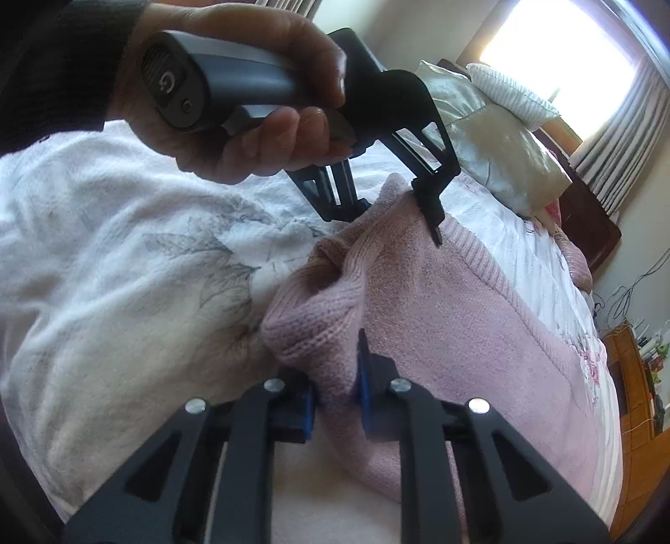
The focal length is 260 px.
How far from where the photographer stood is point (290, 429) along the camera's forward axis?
2.67 inches

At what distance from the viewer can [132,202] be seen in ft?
0.47

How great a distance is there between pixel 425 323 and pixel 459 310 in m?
0.04

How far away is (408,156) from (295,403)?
5.99 inches

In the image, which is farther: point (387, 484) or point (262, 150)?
point (387, 484)

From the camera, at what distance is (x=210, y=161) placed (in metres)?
0.08

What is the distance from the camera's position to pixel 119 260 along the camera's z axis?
0.404ft

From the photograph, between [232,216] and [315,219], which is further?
[315,219]

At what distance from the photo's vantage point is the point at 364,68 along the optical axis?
0.10 meters

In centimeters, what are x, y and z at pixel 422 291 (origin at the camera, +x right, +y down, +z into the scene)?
(6.2, 1.2, 17.9)

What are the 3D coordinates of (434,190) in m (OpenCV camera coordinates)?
(0.067, -0.058, 0.162)

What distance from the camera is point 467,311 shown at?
19.4cm

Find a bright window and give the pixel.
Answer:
[557, 50]

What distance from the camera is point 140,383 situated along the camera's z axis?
9.1cm

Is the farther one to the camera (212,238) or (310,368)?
(212,238)

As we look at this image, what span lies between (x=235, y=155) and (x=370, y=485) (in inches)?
6.78

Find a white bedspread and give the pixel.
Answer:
(104, 260)

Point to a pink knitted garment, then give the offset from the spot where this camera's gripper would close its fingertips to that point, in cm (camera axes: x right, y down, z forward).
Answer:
[468, 327], offset (10.6, 0.5, 5.7)

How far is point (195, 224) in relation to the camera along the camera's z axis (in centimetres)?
16.7

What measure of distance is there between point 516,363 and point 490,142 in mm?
796
